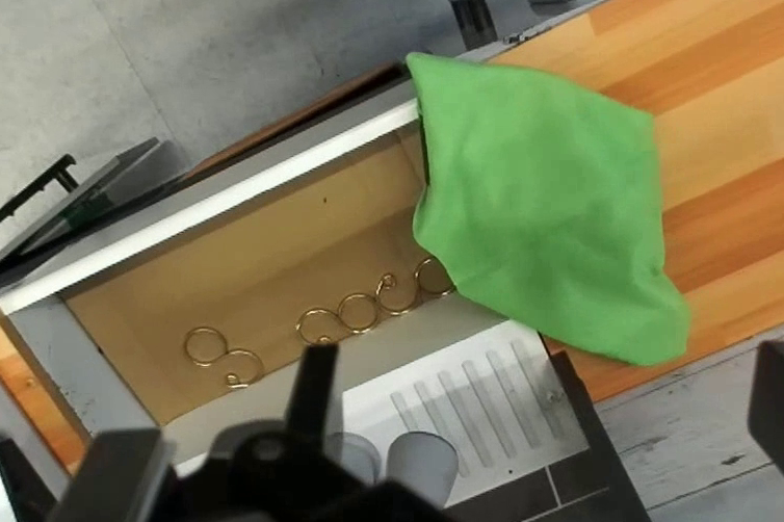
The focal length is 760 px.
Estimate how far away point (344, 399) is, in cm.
55.6
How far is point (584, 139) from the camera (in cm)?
46.9
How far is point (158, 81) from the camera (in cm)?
105.0
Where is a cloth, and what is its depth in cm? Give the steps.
Location: (541, 191)
Opposite edges: (542, 71), (555, 339)
Span in pixels = sqrt((555 - 542)**2 + (339 - 71)**2) = 268 px
True span ~ 18.2 cm
Distance from the camera = focal length * true span / span in pixels = 760 * 18.2 / 268 = 51.6 cm
